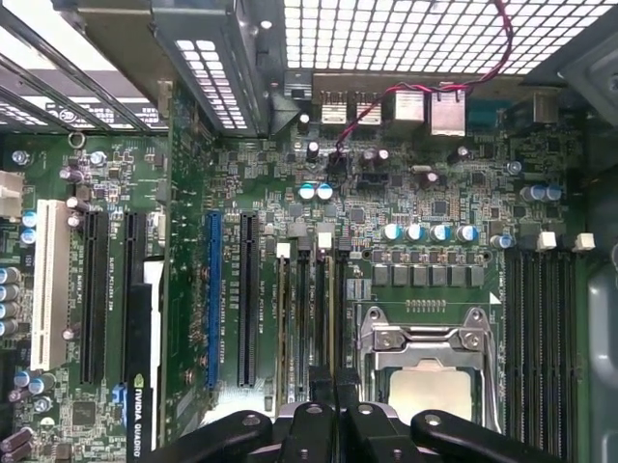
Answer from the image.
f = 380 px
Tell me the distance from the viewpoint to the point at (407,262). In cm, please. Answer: Looking through the camera, the point at (407,262) is about 20.8 cm away.
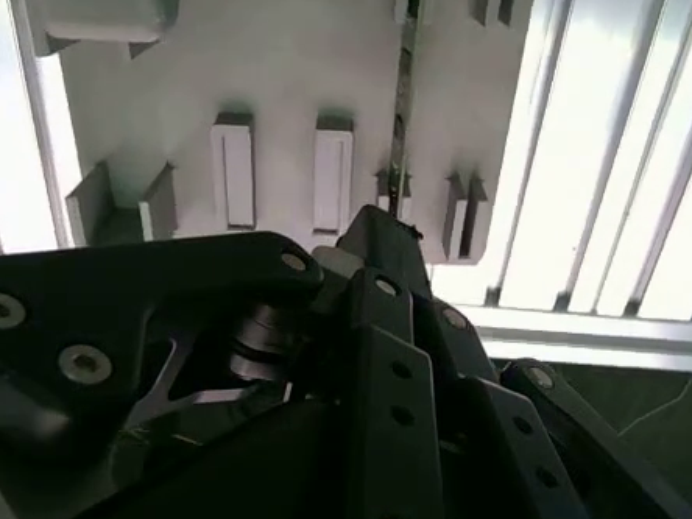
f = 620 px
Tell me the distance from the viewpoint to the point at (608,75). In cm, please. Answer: Looking through the camera, the point at (608,75) is about 28.6 cm away.
